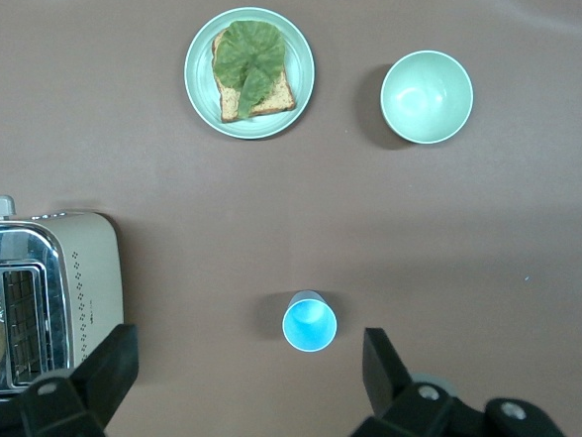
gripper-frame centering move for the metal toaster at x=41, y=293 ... left by 26.7 centimetres / down by 6.9 centimetres
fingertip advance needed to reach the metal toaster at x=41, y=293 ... 28.0 centimetres
